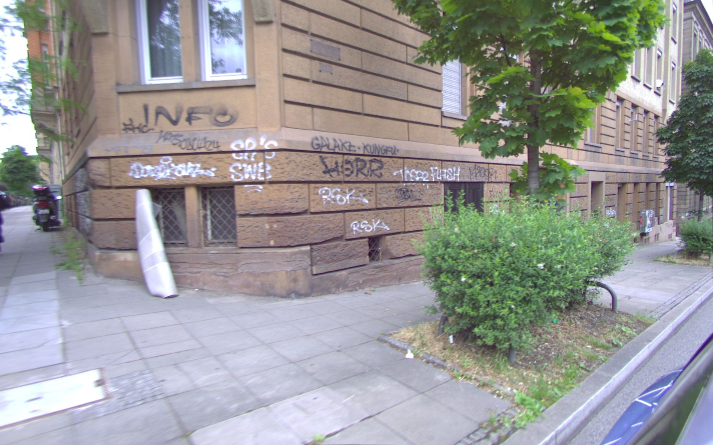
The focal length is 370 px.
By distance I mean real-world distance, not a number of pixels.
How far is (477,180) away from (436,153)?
1619mm

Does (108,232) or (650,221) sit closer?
(108,232)

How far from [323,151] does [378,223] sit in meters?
1.59

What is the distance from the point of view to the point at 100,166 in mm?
5391

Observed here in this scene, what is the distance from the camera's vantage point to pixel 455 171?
772 cm

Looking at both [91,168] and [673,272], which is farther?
[673,272]

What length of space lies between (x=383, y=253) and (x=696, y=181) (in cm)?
1167

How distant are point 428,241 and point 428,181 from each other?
384cm

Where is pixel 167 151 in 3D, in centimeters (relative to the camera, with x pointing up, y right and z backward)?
(93, -265, -529)

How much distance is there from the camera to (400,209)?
6666mm

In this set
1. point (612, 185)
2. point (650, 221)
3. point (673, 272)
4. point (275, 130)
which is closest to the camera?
point (275, 130)

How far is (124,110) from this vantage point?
17.9 feet

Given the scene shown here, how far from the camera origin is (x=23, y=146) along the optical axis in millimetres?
6447

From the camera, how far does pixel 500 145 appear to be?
4065 millimetres

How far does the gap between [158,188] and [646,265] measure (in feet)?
38.6

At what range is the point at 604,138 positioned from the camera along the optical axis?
1405 cm

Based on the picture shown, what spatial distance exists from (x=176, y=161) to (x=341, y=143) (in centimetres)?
240

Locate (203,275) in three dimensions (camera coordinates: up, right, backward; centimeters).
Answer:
(-80, -215, -536)

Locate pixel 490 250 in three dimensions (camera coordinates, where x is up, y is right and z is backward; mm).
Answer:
(-266, 1200, -3203)

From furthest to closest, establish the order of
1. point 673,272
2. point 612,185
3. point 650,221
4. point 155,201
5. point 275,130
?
point 650,221, point 612,185, point 673,272, point 155,201, point 275,130

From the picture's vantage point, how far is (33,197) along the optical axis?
10875mm

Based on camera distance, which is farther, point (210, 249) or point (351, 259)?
point (351, 259)

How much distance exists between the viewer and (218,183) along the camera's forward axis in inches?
213
